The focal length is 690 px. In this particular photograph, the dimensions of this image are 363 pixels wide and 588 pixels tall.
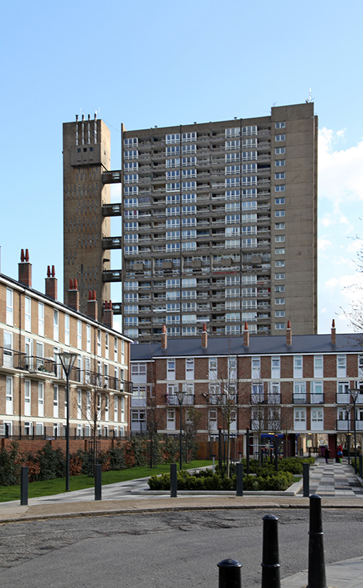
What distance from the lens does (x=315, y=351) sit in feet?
234

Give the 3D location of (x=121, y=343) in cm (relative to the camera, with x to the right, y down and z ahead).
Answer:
(-559, 462, 6381)

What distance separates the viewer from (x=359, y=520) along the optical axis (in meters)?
15.9

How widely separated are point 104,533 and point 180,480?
389 inches

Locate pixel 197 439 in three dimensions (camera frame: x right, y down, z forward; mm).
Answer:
(1778, 15653, 74125)

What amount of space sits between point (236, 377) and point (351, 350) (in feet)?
39.8

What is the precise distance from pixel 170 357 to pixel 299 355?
1437 cm

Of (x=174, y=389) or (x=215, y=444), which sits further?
(x=174, y=389)

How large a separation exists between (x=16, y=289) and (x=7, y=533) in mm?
28585

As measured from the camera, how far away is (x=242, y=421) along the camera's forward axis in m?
72.6

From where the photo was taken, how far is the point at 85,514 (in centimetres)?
1683

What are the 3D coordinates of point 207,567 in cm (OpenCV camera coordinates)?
(39, 403, 1012)

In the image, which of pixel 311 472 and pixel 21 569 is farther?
pixel 311 472

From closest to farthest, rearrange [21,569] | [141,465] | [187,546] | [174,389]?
1. [21,569]
2. [187,546]
3. [141,465]
4. [174,389]

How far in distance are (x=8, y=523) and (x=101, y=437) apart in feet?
107

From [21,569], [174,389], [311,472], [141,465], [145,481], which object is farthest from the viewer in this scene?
[174,389]

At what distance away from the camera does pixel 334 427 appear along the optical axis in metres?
71.3

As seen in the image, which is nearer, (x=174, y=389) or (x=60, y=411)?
(x=60, y=411)

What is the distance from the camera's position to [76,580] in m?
9.30

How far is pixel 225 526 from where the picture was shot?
1474 centimetres

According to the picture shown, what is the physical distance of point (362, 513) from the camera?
696 inches

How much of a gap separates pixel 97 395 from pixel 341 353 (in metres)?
29.7

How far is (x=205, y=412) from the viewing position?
244 feet
